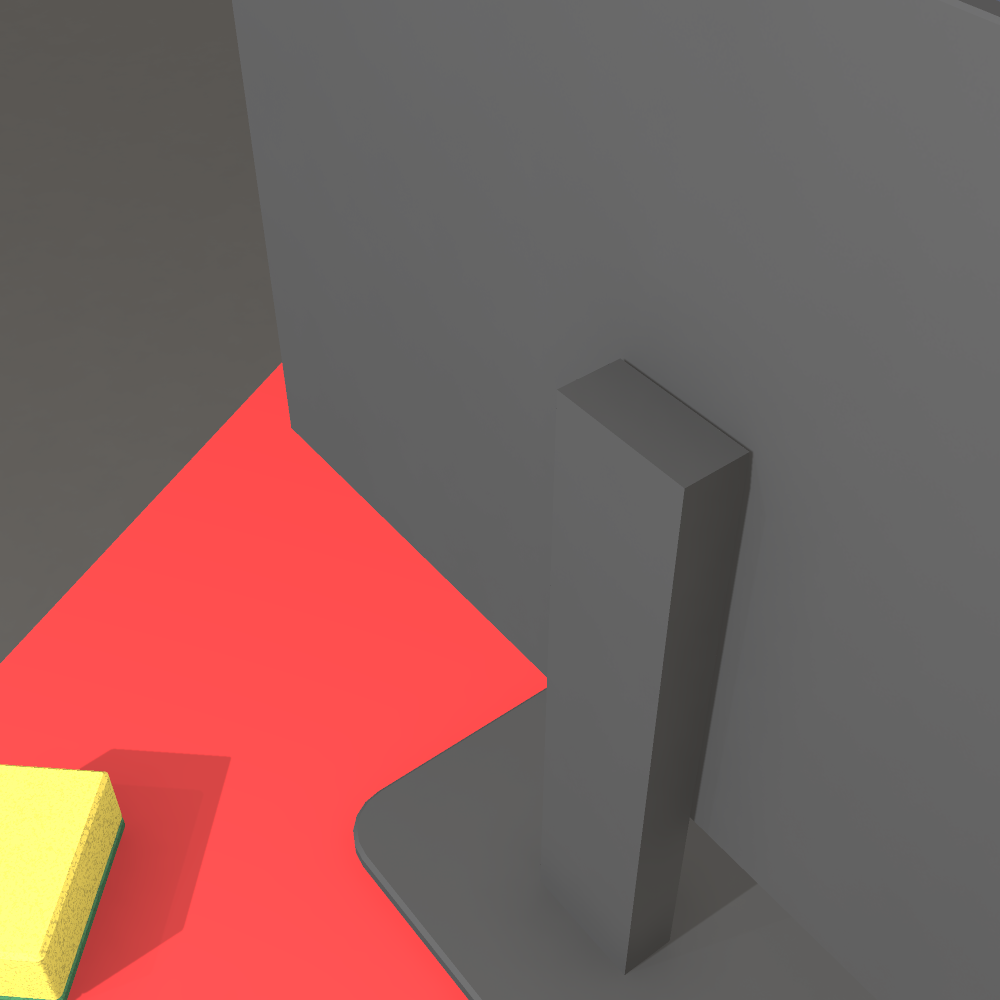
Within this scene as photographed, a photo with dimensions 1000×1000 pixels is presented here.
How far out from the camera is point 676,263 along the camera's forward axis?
0.375 meters

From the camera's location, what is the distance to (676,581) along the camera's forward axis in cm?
39.7

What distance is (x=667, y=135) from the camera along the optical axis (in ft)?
1.165

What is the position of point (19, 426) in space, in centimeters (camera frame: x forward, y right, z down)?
(203.3, -72.0, -11.0)

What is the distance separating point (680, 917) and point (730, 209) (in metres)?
0.338

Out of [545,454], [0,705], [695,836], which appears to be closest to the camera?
[545,454]

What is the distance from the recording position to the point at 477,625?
0.708 metres

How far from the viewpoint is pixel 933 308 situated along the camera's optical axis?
30.7 centimetres

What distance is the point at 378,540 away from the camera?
29.69 inches

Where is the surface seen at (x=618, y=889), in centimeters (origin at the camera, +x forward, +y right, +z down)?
(52.2, 4.6, 15.0)

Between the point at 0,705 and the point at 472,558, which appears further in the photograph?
the point at 0,705

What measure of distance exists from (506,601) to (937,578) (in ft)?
0.787

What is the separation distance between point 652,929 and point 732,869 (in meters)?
0.061

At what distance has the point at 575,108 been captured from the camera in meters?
0.382

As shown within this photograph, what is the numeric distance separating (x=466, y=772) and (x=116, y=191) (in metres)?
2.148

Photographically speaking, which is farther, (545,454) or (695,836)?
(695,836)

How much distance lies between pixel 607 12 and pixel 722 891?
14.95 inches

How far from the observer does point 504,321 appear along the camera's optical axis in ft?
1.519

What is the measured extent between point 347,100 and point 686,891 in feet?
1.157

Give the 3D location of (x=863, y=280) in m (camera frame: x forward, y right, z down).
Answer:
(0.321, 0.086, -0.052)

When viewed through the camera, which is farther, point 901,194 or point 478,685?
point 478,685

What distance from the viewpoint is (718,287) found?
0.365m

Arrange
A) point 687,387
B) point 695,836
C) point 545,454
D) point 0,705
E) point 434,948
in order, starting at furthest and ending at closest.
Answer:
point 0,705, point 695,836, point 434,948, point 545,454, point 687,387
